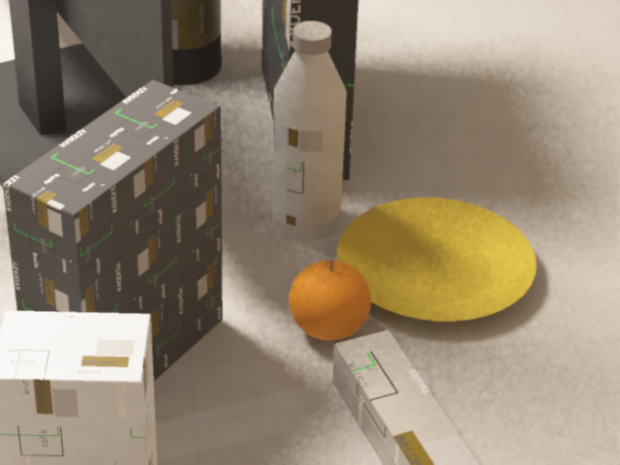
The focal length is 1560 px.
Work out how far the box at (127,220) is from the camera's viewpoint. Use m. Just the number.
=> 1.06
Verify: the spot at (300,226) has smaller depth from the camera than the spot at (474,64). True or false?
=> True
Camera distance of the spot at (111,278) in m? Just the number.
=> 1.07
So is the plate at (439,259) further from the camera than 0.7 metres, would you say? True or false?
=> True
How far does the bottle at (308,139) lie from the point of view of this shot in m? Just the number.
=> 1.25
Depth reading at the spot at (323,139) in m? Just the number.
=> 1.25
